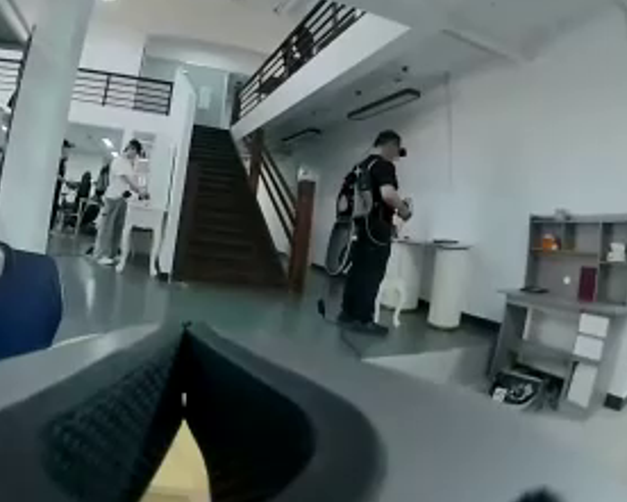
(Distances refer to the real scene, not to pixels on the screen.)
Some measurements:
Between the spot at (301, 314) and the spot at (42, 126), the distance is 2.54 meters.
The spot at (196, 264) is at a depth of 3.87 meters.
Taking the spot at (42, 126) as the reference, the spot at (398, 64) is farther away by 2.34 meters.
